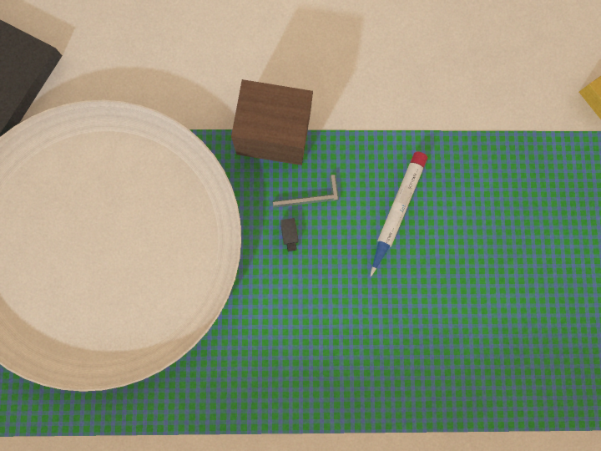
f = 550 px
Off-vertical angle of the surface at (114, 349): 90 deg
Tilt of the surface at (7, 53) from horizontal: 0 deg
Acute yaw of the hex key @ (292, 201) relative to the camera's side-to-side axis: 7 deg
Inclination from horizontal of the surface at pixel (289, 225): 2 deg
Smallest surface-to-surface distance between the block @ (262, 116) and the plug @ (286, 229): 0.05 metres
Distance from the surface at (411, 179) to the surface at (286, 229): 0.12 metres
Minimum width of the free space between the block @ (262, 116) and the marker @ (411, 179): 0.09 metres
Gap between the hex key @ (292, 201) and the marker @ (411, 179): 0.05 metres
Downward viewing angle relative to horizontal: 80 deg
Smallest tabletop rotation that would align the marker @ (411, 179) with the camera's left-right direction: 66 deg
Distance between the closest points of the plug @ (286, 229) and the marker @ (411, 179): 0.07 metres
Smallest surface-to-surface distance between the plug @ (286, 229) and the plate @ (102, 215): 0.04 metres
